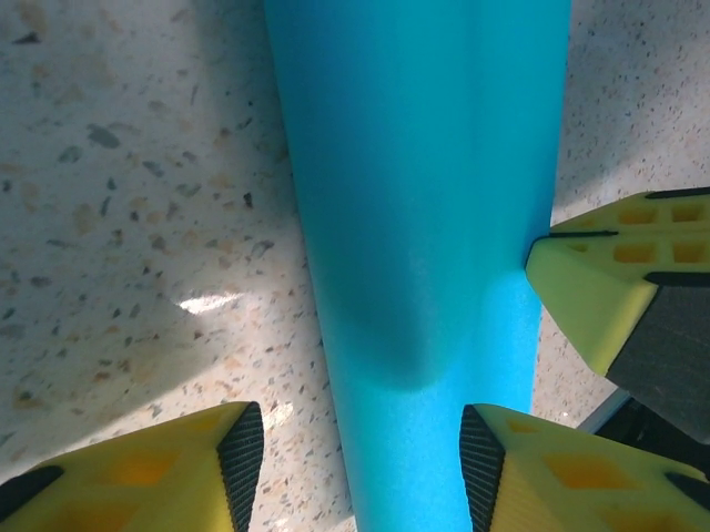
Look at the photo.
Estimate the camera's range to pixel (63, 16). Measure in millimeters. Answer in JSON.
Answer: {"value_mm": 64}
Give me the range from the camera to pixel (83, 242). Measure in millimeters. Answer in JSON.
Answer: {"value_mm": 77}
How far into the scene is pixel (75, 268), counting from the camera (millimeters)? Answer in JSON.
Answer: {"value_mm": 78}
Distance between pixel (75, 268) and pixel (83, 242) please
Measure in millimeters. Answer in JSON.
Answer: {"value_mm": 5}
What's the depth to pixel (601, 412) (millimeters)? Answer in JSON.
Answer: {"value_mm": 332}
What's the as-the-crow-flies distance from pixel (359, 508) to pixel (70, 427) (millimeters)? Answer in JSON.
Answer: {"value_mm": 92}
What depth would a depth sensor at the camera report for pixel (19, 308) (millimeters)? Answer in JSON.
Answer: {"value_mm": 75}
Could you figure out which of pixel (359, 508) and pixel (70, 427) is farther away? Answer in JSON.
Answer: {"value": "pixel (359, 508)"}
